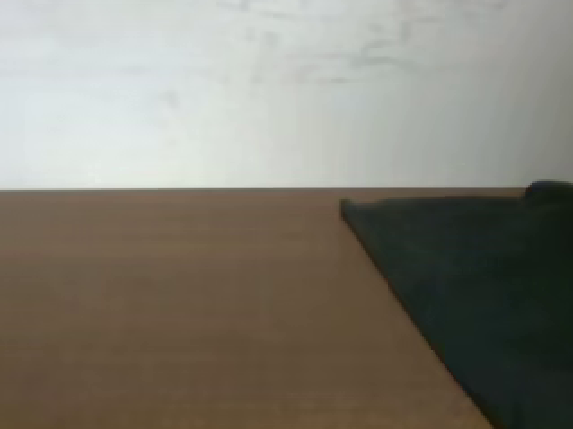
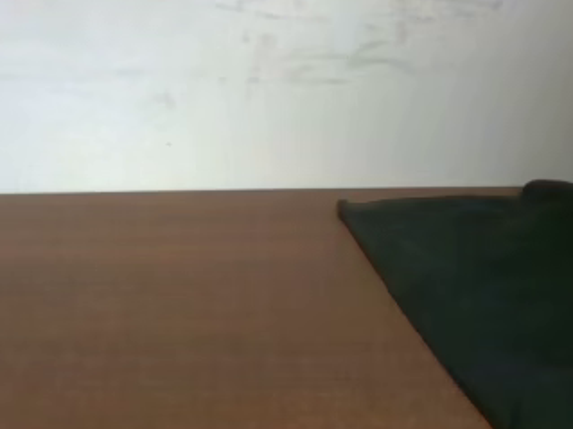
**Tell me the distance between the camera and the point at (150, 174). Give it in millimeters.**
About 621 millimeters from the camera.

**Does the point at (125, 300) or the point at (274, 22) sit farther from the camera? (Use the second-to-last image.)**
The point at (274, 22), by depth.

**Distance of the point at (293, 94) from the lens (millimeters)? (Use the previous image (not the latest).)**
Roughly 595 millimeters from the viewpoint.

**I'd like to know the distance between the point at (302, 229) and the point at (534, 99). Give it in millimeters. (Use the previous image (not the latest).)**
Close to 279 millimeters.

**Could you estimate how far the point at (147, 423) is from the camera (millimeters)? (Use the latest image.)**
I'd say 326 millimeters.

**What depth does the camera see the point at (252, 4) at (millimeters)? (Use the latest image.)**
Approximately 556 millimeters.

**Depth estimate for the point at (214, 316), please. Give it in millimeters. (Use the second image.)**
421 millimeters or so.

